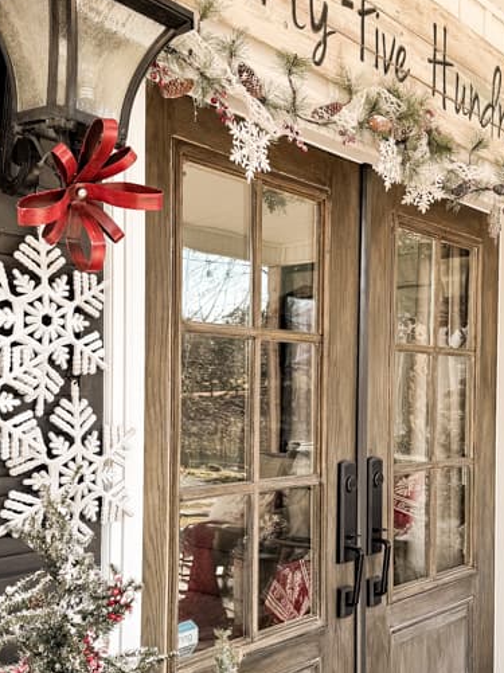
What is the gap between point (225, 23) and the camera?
177 centimetres

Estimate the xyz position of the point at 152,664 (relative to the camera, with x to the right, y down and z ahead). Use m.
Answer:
(-0.16, 0.52, 1.16)

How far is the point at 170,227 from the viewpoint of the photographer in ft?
5.85

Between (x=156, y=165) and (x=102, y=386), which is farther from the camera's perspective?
(x=156, y=165)

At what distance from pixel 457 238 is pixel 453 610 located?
54.3 inches

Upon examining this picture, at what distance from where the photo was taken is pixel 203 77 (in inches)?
64.6

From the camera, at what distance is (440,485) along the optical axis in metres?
2.68

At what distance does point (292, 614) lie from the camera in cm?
208

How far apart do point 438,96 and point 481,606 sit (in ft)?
6.14

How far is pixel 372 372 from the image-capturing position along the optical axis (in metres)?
2.37

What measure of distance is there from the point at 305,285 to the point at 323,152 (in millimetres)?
397

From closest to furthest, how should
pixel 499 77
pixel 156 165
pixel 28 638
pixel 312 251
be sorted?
pixel 28 638 → pixel 156 165 → pixel 312 251 → pixel 499 77

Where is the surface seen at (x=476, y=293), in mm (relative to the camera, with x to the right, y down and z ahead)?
(863, -162, 2912)

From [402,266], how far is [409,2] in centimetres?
80

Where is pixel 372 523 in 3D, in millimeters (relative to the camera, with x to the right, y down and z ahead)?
(381, 589, 2330)

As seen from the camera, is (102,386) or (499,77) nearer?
(102,386)

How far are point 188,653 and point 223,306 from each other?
87 cm

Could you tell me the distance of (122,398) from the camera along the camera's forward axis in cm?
156

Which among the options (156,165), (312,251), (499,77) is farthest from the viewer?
(499,77)

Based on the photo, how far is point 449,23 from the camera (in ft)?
8.26

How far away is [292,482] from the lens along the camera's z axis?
209 centimetres

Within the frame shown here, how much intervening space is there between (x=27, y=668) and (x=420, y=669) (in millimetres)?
1840

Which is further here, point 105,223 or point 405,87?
point 405,87
